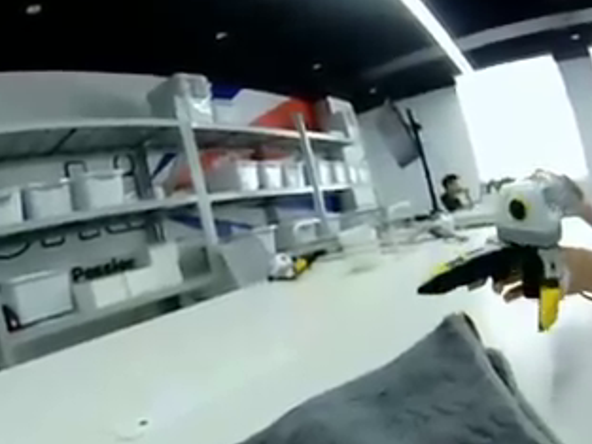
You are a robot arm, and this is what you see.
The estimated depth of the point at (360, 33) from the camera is 3.93m.
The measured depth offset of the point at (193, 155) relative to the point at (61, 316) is 0.71m.
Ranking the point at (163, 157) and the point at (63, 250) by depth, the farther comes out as the point at (163, 157).
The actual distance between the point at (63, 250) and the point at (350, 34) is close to 3.45m.
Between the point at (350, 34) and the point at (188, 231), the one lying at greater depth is the point at (350, 34).
